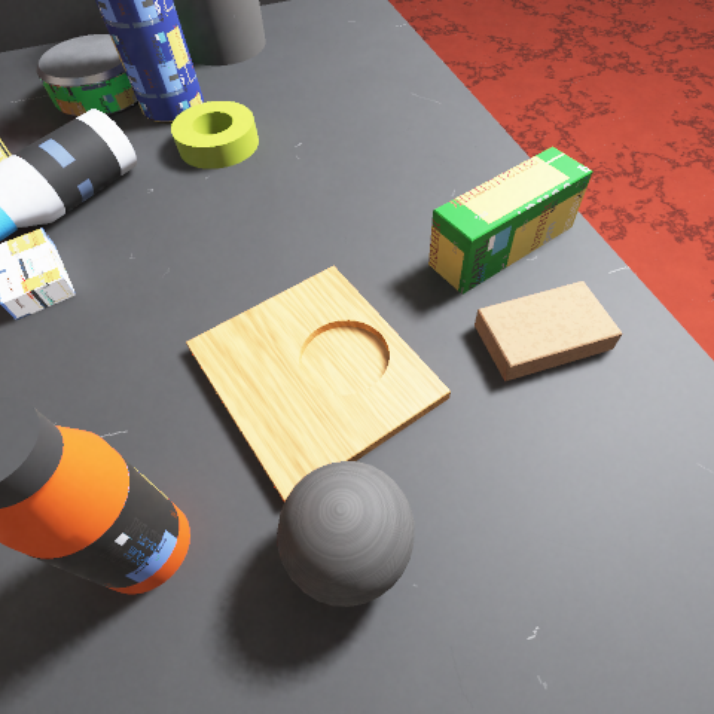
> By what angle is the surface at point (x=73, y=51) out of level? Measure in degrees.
0
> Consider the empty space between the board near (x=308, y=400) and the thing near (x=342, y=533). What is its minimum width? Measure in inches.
0.5
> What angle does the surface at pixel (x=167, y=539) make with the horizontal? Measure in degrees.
90
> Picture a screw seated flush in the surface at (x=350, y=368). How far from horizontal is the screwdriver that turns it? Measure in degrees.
90
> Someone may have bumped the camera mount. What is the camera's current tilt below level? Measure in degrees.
56
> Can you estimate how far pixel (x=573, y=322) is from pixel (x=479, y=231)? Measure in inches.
2.9
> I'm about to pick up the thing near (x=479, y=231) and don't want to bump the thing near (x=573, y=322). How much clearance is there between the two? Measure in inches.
1.0
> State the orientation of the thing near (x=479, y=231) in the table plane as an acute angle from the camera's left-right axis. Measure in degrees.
35
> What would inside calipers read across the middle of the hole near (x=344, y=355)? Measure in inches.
2.0
